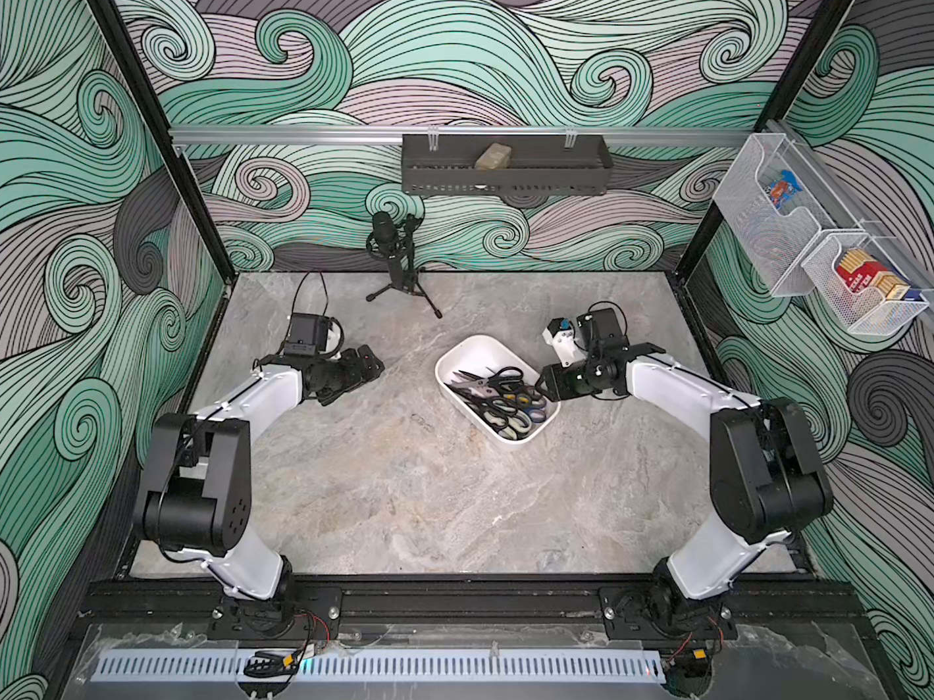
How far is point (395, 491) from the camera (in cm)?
87.6
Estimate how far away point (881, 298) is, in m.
0.623
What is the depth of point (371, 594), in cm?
77.8
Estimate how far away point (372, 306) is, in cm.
116.5
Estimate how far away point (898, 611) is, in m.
0.702
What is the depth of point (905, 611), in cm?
69.2
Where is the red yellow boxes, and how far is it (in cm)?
(861, 272), 67.1 cm
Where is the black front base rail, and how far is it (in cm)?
(457, 605), 76.3 cm
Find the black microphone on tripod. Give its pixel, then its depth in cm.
(392, 237), 98.2 cm
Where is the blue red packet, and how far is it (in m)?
(786, 184), 0.851 m
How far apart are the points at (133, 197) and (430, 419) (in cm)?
70.8
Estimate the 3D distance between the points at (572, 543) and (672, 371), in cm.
38.7
